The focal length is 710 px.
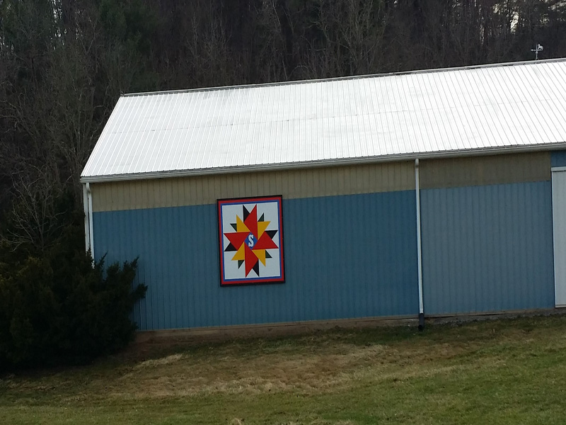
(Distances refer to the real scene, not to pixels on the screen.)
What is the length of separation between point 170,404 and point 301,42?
2903cm

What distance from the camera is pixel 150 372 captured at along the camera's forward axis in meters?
12.5

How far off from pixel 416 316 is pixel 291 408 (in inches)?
193

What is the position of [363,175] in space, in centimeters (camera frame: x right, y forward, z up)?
(156, 1379, 72)

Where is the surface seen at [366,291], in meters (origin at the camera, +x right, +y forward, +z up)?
(1.64, 13.88, -1.54)

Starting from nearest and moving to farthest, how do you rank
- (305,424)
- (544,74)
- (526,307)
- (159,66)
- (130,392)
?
(305,424) → (130,392) → (526,307) → (544,74) → (159,66)

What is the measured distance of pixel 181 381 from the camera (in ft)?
38.2

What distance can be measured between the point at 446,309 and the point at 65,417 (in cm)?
727

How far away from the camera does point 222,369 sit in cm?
1208

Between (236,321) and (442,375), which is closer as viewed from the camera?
(442,375)

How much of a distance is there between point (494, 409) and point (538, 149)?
20.9ft

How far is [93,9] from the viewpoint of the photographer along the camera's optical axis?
31984mm

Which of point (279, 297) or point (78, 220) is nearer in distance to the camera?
point (279, 297)

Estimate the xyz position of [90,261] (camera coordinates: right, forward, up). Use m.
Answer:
(-3.74, 13.82, -0.94)

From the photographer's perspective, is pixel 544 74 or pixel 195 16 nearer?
pixel 544 74

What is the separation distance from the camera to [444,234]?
1367cm

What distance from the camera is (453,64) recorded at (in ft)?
114

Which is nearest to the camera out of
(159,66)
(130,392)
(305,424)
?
(305,424)

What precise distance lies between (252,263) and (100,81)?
18.3m

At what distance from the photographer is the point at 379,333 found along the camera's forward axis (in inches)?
529

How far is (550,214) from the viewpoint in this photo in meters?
13.5

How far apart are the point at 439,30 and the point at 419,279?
27.4m

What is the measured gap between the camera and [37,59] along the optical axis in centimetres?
3039
